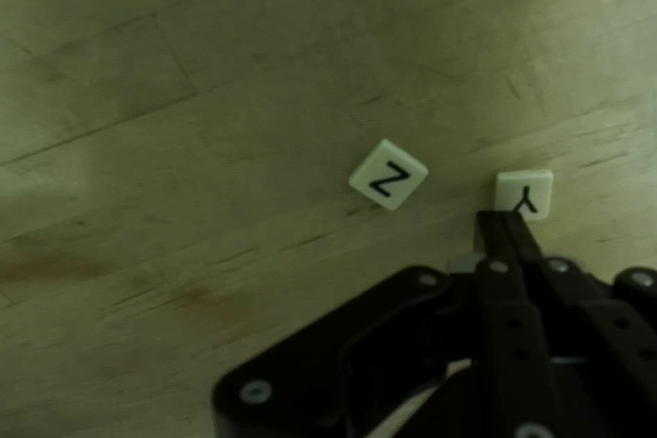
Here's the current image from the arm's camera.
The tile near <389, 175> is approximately 1.9 cm in width.
